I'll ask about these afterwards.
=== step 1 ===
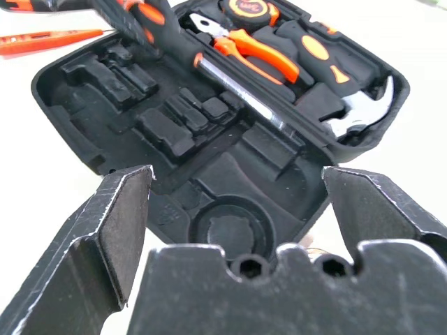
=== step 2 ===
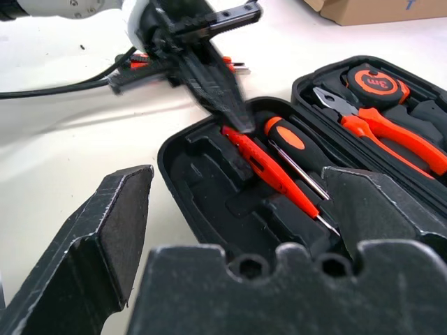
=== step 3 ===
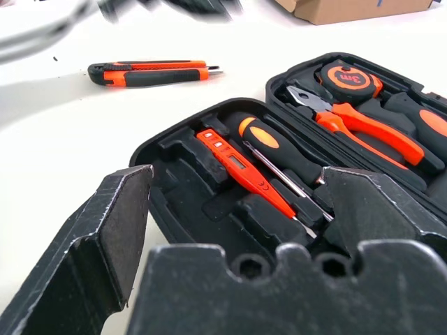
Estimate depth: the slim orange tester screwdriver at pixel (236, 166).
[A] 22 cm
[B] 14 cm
A
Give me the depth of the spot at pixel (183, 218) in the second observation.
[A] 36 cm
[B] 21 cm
B
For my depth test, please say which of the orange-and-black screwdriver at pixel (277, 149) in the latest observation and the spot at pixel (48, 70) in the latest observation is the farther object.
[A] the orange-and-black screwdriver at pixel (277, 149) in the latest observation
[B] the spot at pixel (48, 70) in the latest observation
B
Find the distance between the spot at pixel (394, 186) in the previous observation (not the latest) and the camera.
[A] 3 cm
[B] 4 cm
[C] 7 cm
C
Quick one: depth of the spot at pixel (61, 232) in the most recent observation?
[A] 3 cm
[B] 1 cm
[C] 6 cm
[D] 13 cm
C
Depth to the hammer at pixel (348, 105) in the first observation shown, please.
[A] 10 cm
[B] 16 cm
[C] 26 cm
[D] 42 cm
C
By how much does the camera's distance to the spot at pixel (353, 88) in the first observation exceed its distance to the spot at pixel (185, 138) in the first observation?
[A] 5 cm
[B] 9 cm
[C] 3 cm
A
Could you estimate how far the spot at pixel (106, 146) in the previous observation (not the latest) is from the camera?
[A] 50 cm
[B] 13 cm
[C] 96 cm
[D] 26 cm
D
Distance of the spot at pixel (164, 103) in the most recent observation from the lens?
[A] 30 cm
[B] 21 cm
A
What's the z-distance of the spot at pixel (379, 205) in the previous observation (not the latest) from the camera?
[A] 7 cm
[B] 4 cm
A
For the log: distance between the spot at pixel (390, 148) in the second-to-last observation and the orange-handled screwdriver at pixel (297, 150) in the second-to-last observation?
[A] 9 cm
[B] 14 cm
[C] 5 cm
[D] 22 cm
A
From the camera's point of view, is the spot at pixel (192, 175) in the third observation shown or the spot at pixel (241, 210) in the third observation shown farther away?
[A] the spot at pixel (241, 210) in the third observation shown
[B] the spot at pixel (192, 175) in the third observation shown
B
